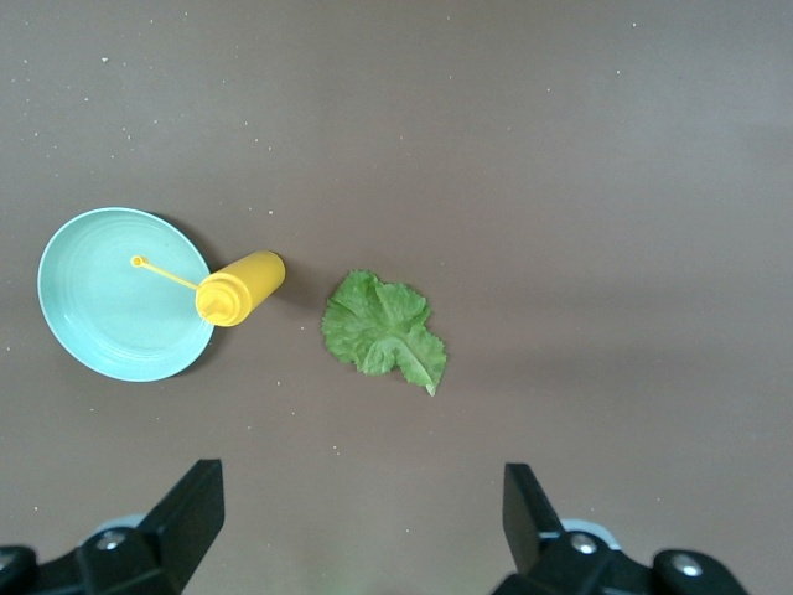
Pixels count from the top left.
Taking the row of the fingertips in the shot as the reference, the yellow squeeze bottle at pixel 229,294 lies above it.
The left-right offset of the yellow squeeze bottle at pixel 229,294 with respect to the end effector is 0.13 m left.
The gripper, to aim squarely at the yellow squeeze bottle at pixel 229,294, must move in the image up.
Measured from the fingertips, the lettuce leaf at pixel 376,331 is 0.39 m away.
